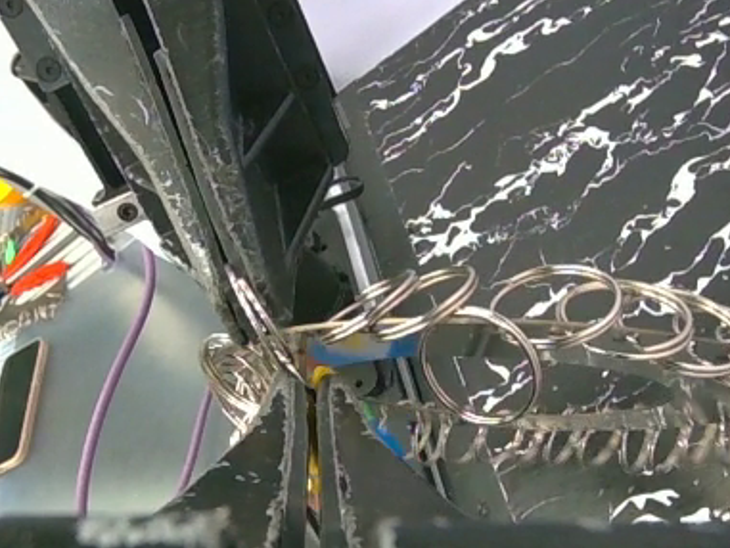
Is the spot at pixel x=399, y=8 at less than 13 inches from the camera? No
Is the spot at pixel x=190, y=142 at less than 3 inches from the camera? No
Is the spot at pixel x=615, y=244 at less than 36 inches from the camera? Yes
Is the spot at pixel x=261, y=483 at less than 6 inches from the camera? Yes
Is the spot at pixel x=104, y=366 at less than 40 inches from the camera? Yes
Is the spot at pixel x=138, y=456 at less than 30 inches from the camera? Yes
